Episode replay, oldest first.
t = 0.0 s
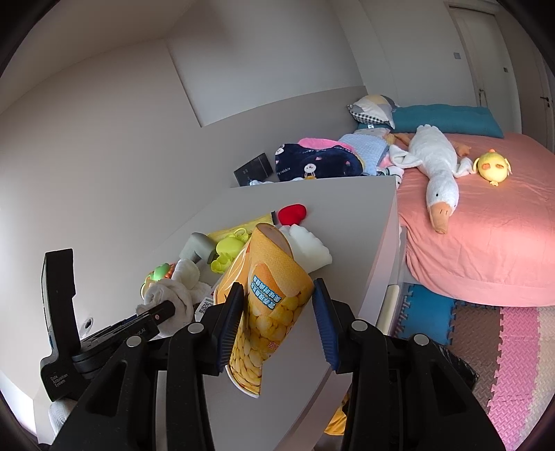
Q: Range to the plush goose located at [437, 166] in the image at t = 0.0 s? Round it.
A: approx. 68 cm
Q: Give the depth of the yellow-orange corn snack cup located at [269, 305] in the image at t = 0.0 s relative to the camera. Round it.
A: approx. 10 cm
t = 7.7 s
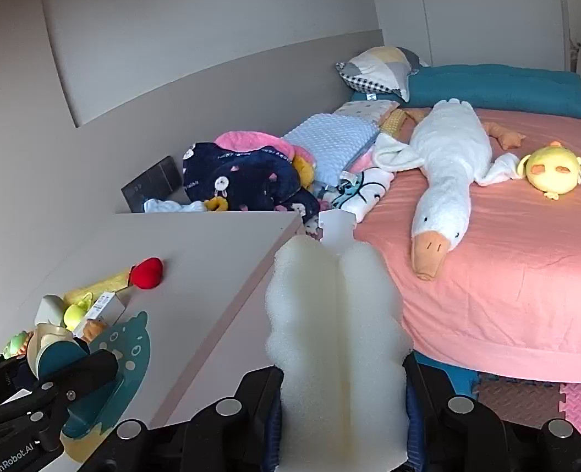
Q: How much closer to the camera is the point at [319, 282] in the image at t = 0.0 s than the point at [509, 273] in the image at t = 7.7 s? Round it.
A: 53 cm
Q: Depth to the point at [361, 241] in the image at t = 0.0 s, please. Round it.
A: approx. 26 cm
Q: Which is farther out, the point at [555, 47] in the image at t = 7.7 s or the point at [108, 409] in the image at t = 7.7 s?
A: the point at [555, 47] in the image at t = 7.7 s
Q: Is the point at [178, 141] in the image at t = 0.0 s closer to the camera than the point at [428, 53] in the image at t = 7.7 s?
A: yes
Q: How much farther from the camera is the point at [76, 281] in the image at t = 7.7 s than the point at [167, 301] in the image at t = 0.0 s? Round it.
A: 29 cm
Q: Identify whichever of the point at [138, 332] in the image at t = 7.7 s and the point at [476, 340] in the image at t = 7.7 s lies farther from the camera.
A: the point at [476, 340] in the image at t = 7.7 s
